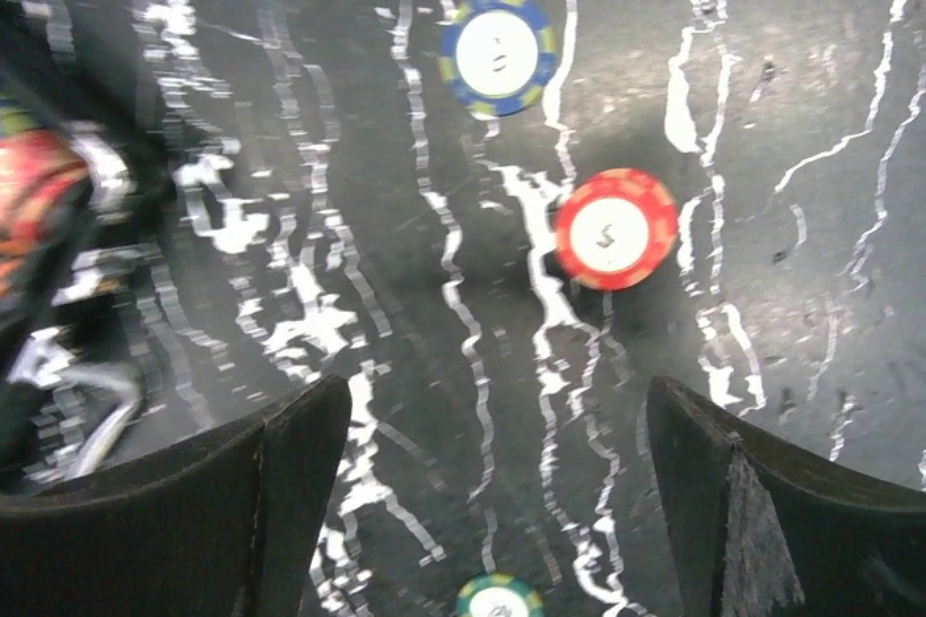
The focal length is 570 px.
Q1. i need the depth for the green chip near (x=497, y=599)
(Unit: inches)
A1. Approximately 10.4 inches.

Q2. How far past the fingertips, in the pointing direction, is the red-and-white chip near (x=618, y=216) (inches)?
A2. Approximately 3.0 inches.

Q3. Compute the depth of the blue-white chip near (x=497, y=59) in camera coordinates. (Unit: inches)
A3. Approximately 7.7 inches.

Q4. how far left-right is the red-and-white chip near (x=618, y=216) relative to the hand
(Unit: inches)
A4. Right: 1.7 inches.

